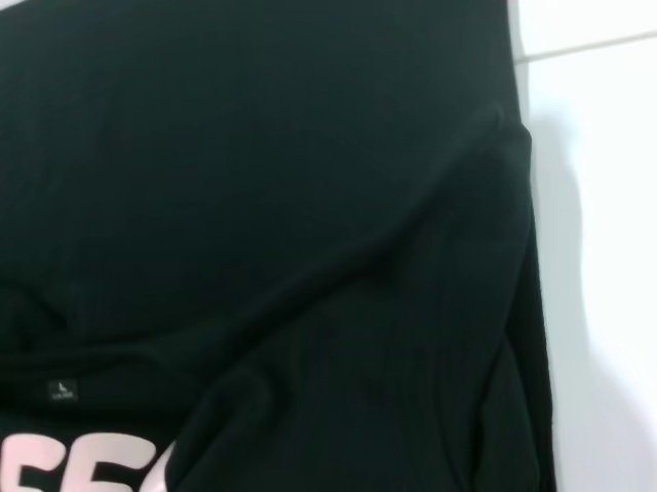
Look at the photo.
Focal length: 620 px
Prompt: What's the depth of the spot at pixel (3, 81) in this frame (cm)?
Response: Roughly 44.6 centimeters.

